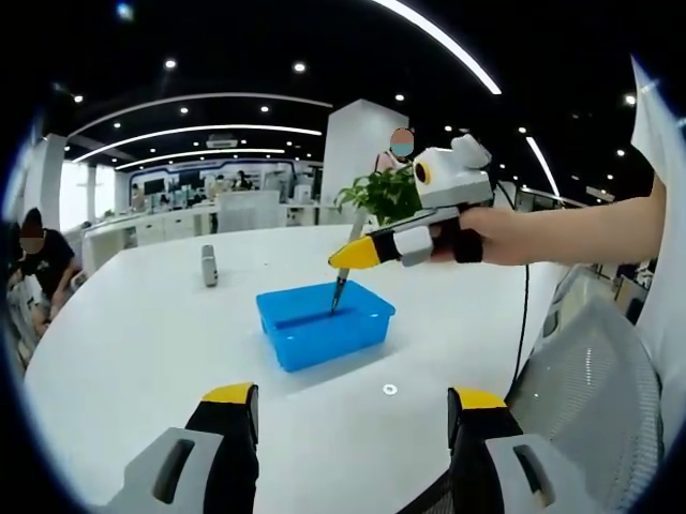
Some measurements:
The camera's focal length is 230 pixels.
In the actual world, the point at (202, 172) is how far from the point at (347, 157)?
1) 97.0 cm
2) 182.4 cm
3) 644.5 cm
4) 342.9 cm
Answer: 4) 342.9 cm
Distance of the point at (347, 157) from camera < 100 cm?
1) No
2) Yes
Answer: 1) No
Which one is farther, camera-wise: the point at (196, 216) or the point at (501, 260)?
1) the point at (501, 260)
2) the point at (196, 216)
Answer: 2) the point at (196, 216)
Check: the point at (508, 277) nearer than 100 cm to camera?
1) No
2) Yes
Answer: 2) Yes
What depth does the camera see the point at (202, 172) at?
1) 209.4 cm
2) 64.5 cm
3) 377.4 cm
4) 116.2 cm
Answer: 3) 377.4 cm
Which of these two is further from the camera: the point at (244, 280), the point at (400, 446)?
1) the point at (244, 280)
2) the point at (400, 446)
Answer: 1) the point at (244, 280)
